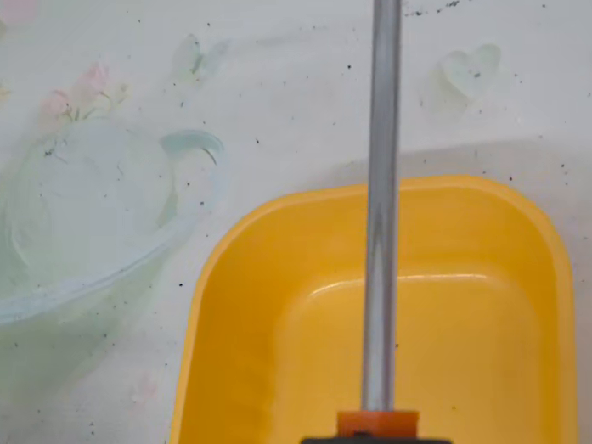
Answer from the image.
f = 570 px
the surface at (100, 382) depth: 351 millimeters.
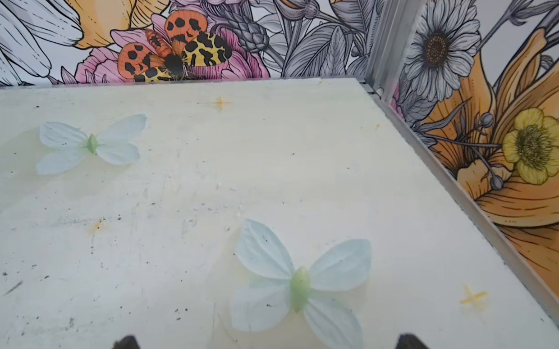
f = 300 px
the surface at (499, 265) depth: 242 millimeters.
